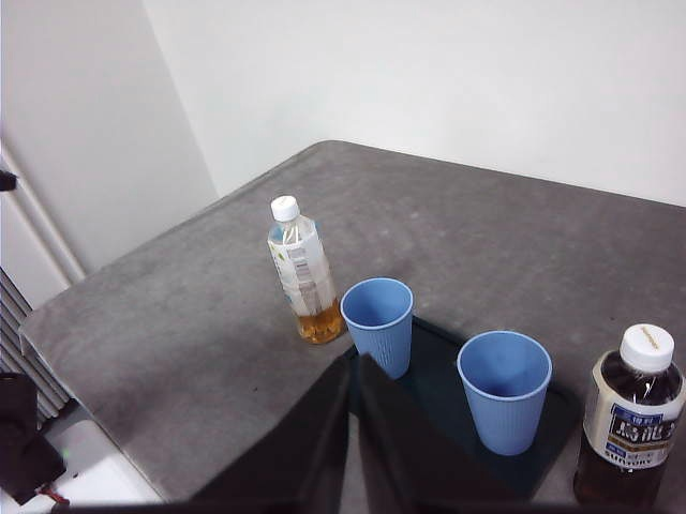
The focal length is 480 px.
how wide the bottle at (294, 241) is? 6.2 cm
